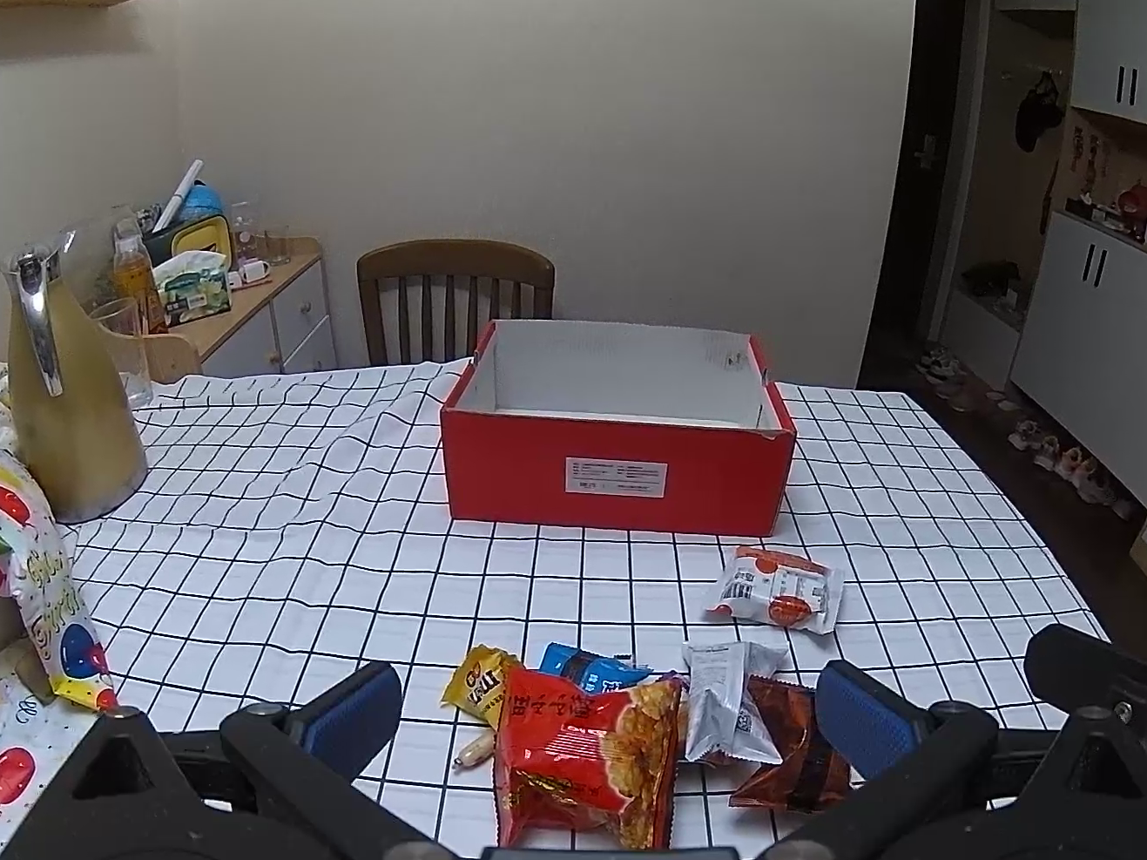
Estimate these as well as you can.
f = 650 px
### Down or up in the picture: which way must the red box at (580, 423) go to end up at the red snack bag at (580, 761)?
down

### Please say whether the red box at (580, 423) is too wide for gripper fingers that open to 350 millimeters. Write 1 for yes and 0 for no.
0

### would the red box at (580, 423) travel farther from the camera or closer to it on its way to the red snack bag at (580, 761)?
closer

